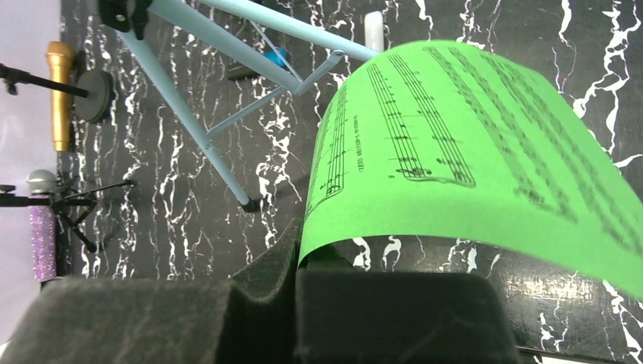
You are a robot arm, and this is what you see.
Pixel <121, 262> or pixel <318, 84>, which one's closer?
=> Pixel <318, 84>.
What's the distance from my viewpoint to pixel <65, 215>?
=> About 60.6 cm.
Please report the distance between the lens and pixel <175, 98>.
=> About 29.4 cm.
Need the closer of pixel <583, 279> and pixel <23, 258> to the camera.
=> Pixel <583, 279>.
